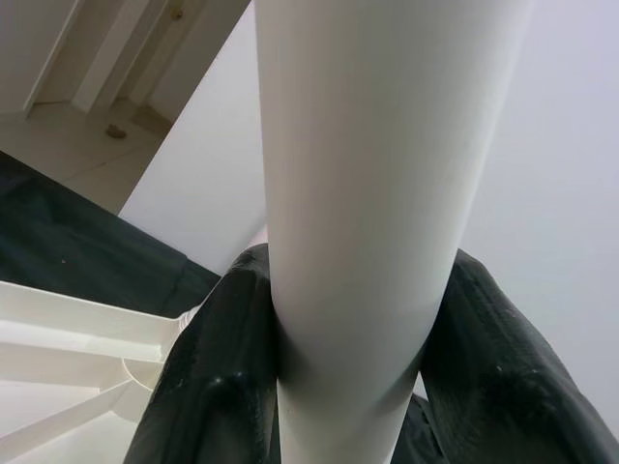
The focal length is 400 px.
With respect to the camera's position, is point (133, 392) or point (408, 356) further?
point (133, 392)

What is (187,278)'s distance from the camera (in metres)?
0.519

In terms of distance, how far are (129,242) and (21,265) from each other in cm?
13.9

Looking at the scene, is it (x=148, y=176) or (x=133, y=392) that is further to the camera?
(x=148, y=176)

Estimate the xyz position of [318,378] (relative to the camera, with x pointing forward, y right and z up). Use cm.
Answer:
(6.9, 0.1, -2.6)

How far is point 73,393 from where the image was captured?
275mm

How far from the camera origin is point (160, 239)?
0.550m

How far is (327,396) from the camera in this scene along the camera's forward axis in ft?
0.234

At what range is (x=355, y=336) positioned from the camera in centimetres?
6.2

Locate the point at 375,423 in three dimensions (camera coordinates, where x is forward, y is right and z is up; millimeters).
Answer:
(77, 12, -38)

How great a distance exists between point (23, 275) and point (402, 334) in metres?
0.427

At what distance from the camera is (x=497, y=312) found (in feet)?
0.204

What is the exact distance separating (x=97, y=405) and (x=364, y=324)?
11.32 inches

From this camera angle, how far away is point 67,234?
1.507ft

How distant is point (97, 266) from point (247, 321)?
1.492 feet

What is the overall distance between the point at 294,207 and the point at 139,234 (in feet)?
1.752

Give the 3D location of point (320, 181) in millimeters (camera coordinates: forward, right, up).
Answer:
(54, 1, 7)

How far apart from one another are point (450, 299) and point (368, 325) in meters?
0.017

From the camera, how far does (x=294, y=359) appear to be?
2.76 inches

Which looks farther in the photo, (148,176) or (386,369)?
(148,176)

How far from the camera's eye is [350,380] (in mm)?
68

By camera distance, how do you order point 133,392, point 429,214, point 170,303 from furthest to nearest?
point 170,303 > point 133,392 > point 429,214

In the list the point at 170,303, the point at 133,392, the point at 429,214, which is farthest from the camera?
the point at 170,303
